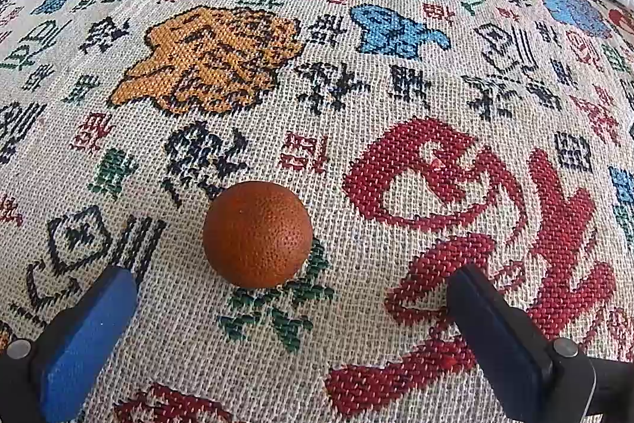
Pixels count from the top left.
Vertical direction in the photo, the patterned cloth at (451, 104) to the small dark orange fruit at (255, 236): down.
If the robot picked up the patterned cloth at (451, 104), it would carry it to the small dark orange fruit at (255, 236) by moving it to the left in the frame.
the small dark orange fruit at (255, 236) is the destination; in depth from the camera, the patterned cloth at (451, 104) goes closer
